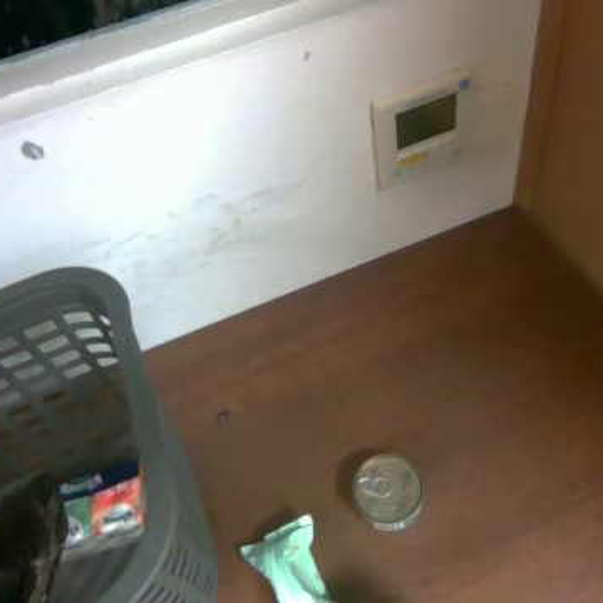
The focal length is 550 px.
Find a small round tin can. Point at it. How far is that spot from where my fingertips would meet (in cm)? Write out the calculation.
Where the fingertips would meet: at (345, 499), depth ≈ 9.5 cm
Small round tin can: at (387, 484), depth ≈ 58.4 cm
Ahead = object depth - fingertip depth = 58.4 - 9.5 = 48.9 cm
Right of the fingertips ≈ 4.4 cm
Down from the fingertips ≈ 16.5 cm
Distance = sqrt(ahead^2 + right^2 + down^2) = sqrt(48.9^2 + 4.4^2 + 16.5^2) = 51.8 cm
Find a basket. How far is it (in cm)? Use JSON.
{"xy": [7, 392], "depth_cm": 53.5}
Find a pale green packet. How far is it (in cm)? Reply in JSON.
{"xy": [278, 555], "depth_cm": 53.6}
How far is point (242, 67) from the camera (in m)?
0.525
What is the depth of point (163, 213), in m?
0.610
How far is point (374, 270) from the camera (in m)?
0.806
